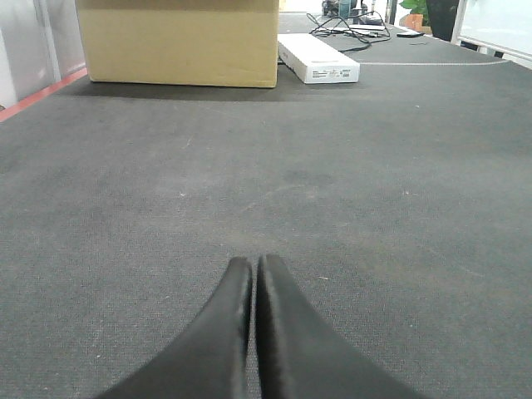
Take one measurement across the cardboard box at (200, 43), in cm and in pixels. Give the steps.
Actual span ≈ 44.6 cm
Endpoints: (83, 43), (276, 43)
Span in the image = 276 − 83 = 193 px
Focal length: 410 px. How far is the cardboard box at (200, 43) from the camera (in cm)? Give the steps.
Depth = focal length × actual span / span in the image = 410 × 44.6 / 193 = 94.7 cm
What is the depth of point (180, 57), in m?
0.965
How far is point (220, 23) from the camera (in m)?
0.926
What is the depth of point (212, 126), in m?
0.735
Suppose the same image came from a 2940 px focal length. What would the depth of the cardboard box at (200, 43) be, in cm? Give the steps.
Depth = focal length × actual span / span in the image = 2940 × 44.6 / 193 = 679.4 cm
